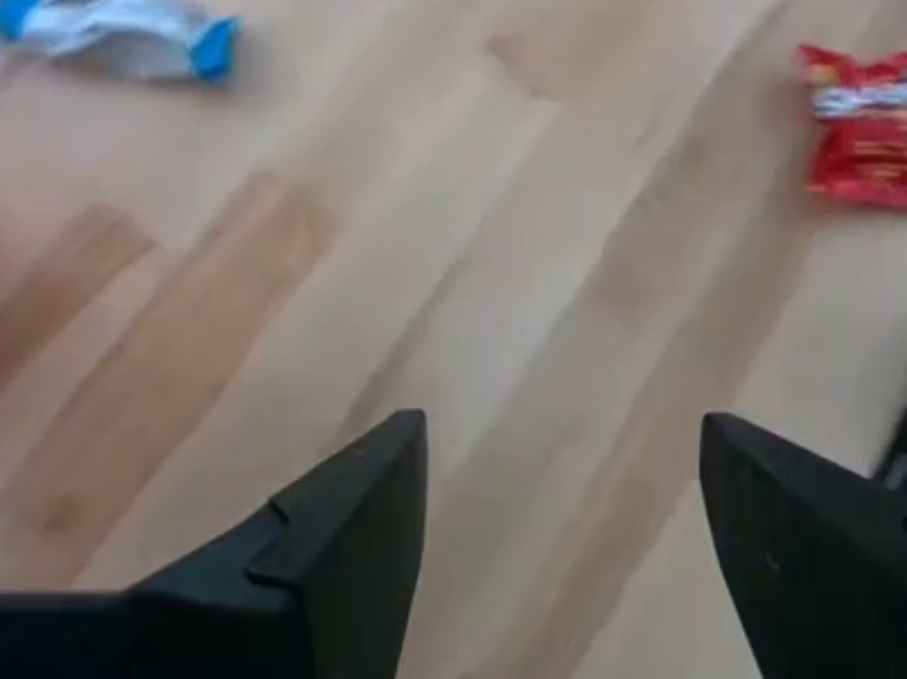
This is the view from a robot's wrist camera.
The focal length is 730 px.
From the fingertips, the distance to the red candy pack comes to 26.9 cm.
